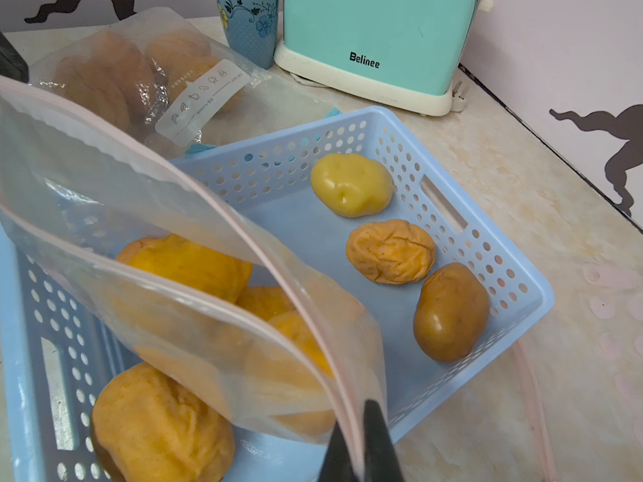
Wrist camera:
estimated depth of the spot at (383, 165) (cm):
38.1
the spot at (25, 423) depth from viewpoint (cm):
18.6
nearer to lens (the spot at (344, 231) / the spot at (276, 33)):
spot at (344, 231)
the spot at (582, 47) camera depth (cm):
43.8
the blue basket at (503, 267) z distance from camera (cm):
27.8
